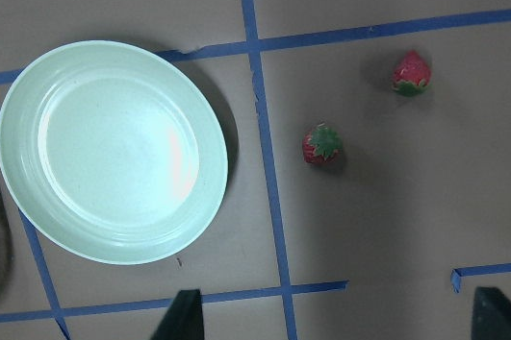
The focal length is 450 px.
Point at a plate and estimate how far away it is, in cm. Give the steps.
Position in the image: (111, 145)
Edge pixels: (112, 41), (112, 262)
Span in the image = 262 - 41 = 221 px
Real span ≈ 19.6 cm
Depth = focal length · real span / span in the image = 450 · 19.6 / 221 = 39.9 cm
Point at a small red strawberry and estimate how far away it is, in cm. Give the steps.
Position in the image: (413, 73)
Edge pixels: (398, 93), (424, 61)
Span in the image = √((424 - 398)² + (93 - 61)²) = 41 px
Real span ≈ 3.2 cm
Depth = focal length · real span / span in the image = 450 · 3.2 / 41 = 35.1 cm
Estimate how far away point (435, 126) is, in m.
0.400
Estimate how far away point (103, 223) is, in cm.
42.0
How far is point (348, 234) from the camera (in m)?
0.434
